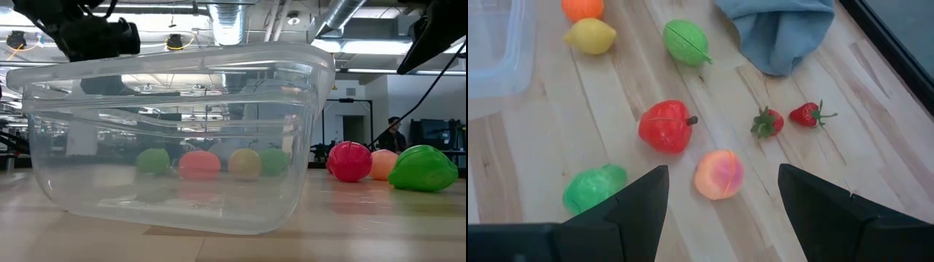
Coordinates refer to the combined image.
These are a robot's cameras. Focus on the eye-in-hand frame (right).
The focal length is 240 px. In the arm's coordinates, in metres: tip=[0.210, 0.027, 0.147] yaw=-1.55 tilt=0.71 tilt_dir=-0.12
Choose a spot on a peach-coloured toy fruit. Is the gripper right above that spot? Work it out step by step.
Peach-coloured toy fruit: pixel (719, 175)
Spot straight below the gripper: (692, 199)
Gap right in the picture ~ 0.023 m
Gap up in the picture ~ 0.022 m
Picture right, in the arm's axes = (cos(yaw), sin(yaw)) = (cos(-1.55), sin(-1.55)) = (0.021, -1.000)
Picture up, in the arm's axes = (-sin(yaw), cos(yaw)) = (1.000, 0.021)
Move = gap right * picture right + gap up * picture up = 0.023 * (0.021, -1.000) + 0.022 * (1.000, 0.021) = (0.022, -0.023) m
New position = tip + move = (0.210, 0.027) + (0.022, -0.023) = (0.232, 0.004) m
Length of the move = sqrt(0.022**2 + (-0.023)**2) = 0.032 m
Lined up (within 0.02 m)? 0.032 >= 0.02, so no
